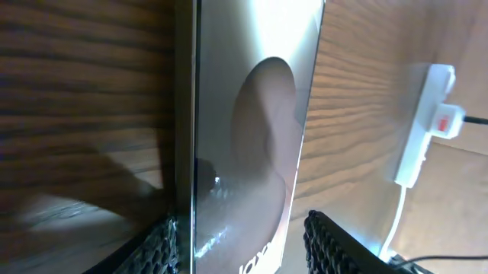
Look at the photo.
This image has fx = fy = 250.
Among the socket at (x=422, y=130) and the phone at (x=248, y=247), the end effector's fingertips are closer to the phone.
